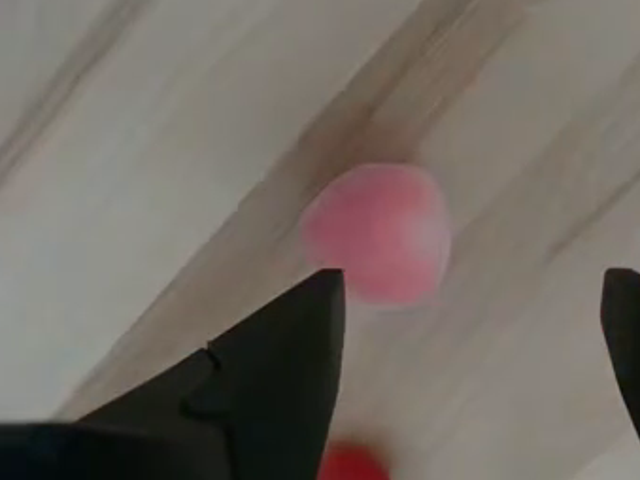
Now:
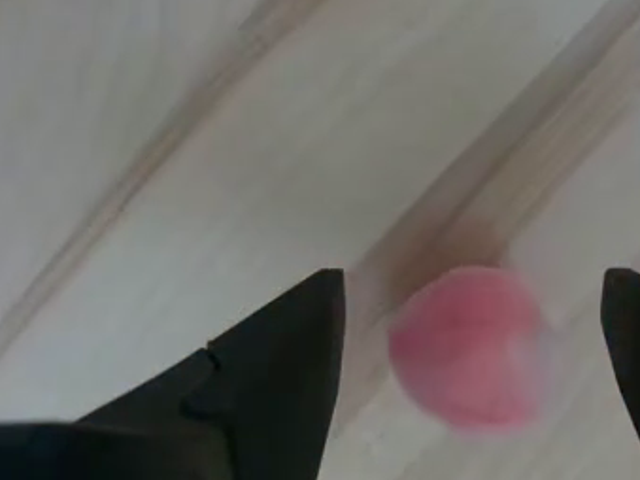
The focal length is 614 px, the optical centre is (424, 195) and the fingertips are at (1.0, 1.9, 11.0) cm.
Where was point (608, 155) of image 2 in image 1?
[504, 63]
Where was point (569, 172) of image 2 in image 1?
[469, 77]
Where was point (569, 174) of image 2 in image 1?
[469, 79]
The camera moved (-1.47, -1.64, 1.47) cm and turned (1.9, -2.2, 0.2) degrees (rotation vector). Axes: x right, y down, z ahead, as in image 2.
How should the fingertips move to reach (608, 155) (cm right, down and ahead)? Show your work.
Match in image 1: (504, 63)
Lens distortion: small
Corrected for the turn = (504, 63) rotated by (-1.9, 2.2, -0.2) degrees = (527, 83)
Disparity in x = 527 - 608 = -81 px
Pixels from centre = 527 - 424 = 103 px
Depth = (focal length * move right - pixels from centre * move ahead) / disparity = (614 * (-1.47) - 103 * 1.47) / (-81) = (-902.58 - 151.41) / (-81) = -1053.99 / (-81) = 13.0 cm
Right of the camera = (x - centre x) * depth / focal length = (608 - 424) * 13.0 / 614 = 3.9 cm
Down from the camera = (y - centre y) * depth / focal length = (155 - 195) * 13.0 / 614 = -0.8 cm
From the fingertips = (right, down, depth) - fingertips = (3.9, -0.8, 13.0) - (1.0, 1.9, 11.0) = (2.9, -2.7, 2.0) cm
Between the fingers? no
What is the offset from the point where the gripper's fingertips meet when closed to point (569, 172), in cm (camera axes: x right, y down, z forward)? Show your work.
Match in image 1: (469, 77)
Lens distortion: small
Corrected for the turn = (469, 77) rotated by (-1.9, 2.2, -0.2) degrees = (492, 97)
Disparity in x = 492 - 569 = -77 px
Pixels from centre = 492 - 424 = 68 px
Depth = (focal length * move right - pixels from centre * move ahead) / disparity = (614 * (-1.47) - 68 * 1.47) / (-77) = (-902.58 - 99.96) / (-77) = -1002.54 / (-77) = 13.0 cm
Right of the camera = (x - centre x) * depth / focal length = (569 - 424) * 13.0 / 614 = 3.1 cm
Down from the camera = (y - centre y) * depth / focal length = (172 - 195) * 13.0 / 614 = -0.5 cm
From the fingertips = (right, down, depth) - fingertips = (3.1, -0.5, 13.0) - (1.0, 1.9, 11.0) = (2.1, -2.4, 2.0) cm
Between the fingers? no
